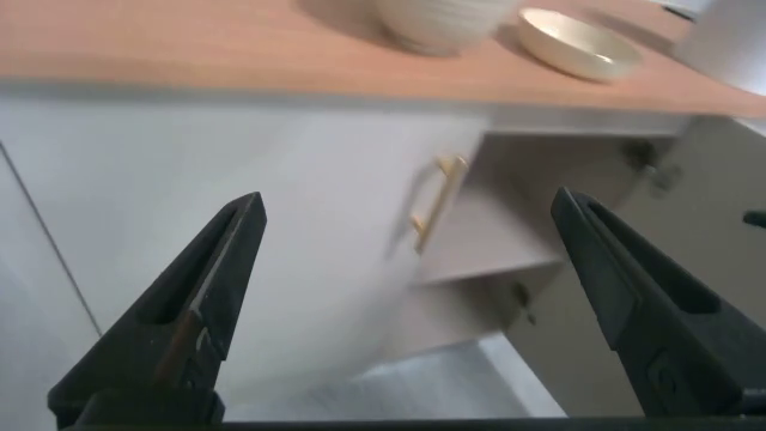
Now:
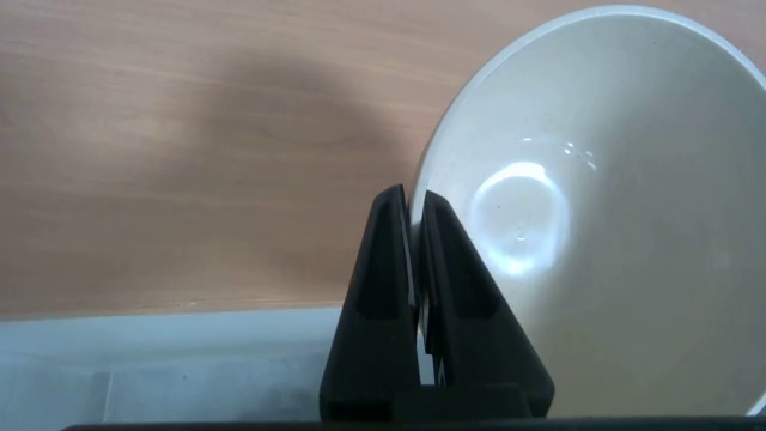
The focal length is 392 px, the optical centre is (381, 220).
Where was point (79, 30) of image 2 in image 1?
out of view
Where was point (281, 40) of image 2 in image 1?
out of view
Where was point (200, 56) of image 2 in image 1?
out of view
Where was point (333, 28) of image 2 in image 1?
out of view
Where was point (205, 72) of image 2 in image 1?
out of view
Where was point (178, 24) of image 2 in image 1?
out of view
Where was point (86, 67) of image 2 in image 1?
out of view
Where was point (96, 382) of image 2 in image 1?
out of view
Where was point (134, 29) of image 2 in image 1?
out of view
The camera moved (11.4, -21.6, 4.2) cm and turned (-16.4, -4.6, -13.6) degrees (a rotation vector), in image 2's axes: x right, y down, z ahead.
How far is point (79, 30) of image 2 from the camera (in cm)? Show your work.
Same point in image 1: out of view, so can't triangulate
Estimated depth ~ 23.0 cm
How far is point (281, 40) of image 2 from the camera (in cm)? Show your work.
Same point in image 1: out of view, so can't triangulate
Estimated depth ~ 27.4 cm
